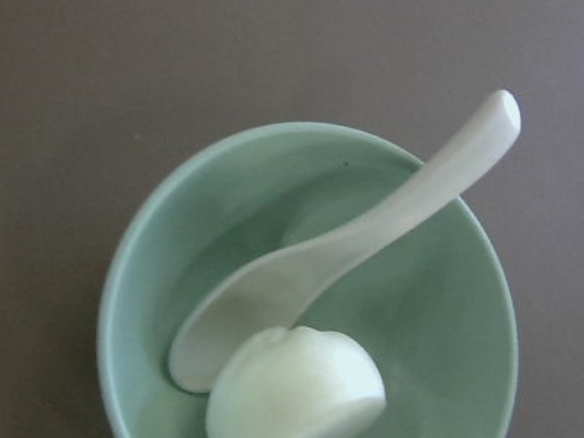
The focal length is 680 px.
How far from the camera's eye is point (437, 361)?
0.234m

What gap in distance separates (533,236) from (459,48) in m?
0.093

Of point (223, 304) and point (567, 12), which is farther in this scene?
point (567, 12)

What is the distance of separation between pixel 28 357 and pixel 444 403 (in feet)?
0.459

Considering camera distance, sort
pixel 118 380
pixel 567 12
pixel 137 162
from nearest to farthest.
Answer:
pixel 118 380 → pixel 137 162 → pixel 567 12

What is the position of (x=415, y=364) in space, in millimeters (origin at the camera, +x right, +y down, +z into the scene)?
(44, 52, 239)

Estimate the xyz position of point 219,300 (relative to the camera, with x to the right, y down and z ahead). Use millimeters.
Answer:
(-24, 27, 223)

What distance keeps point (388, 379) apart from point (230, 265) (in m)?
0.070

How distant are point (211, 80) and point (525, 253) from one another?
0.158 metres

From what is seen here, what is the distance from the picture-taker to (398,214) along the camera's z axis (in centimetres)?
21.0

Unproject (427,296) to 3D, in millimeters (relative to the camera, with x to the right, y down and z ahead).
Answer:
(48, 27, 239)

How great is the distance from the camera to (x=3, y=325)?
0.227 meters

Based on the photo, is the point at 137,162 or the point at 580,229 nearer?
the point at 137,162

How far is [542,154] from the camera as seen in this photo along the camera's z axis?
0.316 metres

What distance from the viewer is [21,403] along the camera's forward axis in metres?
0.225

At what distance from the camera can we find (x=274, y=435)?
0.683 ft

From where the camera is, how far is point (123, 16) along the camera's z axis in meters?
0.257

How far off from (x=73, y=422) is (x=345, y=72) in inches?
6.74

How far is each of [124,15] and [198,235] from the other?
0.093 m

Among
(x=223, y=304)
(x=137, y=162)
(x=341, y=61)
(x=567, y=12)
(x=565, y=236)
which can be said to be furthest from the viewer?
(x=567, y=12)

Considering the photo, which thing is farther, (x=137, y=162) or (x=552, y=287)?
(x=552, y=287)

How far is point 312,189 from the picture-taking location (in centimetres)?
23.5

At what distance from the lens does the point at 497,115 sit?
0.206 metres
